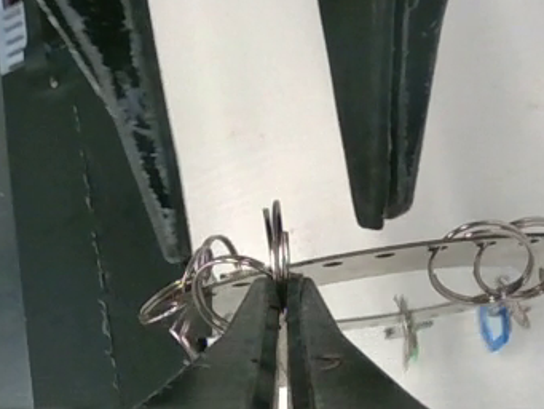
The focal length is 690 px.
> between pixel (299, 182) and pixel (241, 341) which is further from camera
pixel (299, 182)
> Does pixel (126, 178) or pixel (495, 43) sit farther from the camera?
pixel (126, 178)
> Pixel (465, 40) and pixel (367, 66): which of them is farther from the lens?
pixel (465, 40)
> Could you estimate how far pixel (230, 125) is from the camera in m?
0.464 m
